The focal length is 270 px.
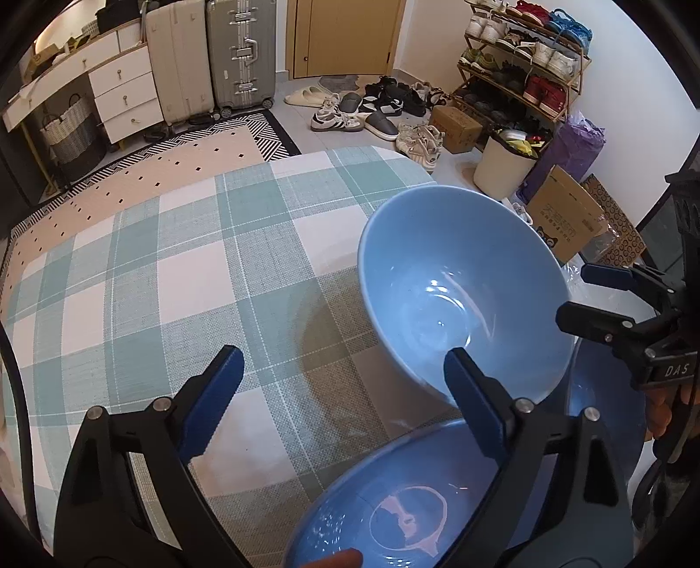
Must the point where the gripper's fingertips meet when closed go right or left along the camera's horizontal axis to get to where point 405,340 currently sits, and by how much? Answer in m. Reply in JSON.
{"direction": "right", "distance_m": 0.049}

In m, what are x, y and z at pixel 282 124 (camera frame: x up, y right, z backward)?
(0.754, -0.308, -1.191)

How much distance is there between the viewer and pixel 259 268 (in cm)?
23.4

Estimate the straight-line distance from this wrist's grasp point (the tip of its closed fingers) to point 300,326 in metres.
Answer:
0.09

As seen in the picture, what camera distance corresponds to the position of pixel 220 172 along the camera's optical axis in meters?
0.95

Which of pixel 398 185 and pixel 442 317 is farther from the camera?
pixel 398 185

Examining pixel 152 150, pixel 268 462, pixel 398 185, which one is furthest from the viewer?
pixel 152 150

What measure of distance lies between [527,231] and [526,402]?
16.9cm

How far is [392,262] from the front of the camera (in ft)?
0.62

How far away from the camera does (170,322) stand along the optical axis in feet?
0.64

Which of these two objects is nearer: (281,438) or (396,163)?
(281,438)

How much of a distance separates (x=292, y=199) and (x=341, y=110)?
4.104ft

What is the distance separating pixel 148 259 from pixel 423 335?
0.28 meters

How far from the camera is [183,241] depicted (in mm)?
241

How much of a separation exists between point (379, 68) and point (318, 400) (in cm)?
251.2

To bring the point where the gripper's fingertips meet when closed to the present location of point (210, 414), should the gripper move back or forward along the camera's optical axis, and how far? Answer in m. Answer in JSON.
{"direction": "back", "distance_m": 0.058}

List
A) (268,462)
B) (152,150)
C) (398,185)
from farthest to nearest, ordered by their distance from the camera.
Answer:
(152,150), (398,185), (268,462)

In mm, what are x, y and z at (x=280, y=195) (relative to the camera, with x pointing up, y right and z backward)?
(85, -69, -285)

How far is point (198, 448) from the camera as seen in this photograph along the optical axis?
6.1 cm

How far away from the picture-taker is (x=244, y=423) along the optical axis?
0.540 feet

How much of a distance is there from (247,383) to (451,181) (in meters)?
1.15

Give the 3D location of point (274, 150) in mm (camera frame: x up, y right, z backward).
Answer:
(530, -299, -1053)

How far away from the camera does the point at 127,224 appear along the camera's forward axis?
0.799 feet

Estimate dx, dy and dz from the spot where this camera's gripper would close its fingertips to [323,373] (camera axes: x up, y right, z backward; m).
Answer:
(-0.042, -0.015, -0.062)

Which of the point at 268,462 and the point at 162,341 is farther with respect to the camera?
the point at 162,341

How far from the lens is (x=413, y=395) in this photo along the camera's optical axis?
18.9 centimetres

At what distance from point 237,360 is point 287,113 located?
150.2 centimetres
